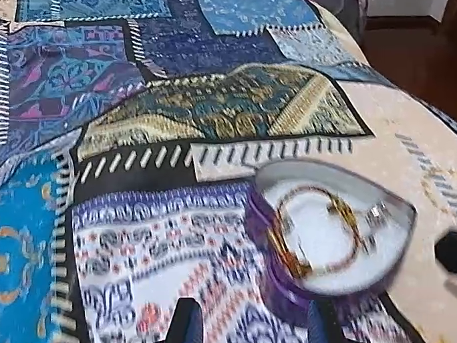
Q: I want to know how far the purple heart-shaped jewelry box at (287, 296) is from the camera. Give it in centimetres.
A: 19.3 centimetres
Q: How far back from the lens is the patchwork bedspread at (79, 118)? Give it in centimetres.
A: 36.7 centimetres
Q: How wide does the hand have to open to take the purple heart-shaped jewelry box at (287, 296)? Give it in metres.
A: 0.088 metres
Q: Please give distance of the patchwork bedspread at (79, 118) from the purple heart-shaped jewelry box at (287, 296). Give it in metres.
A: 0.285 metres
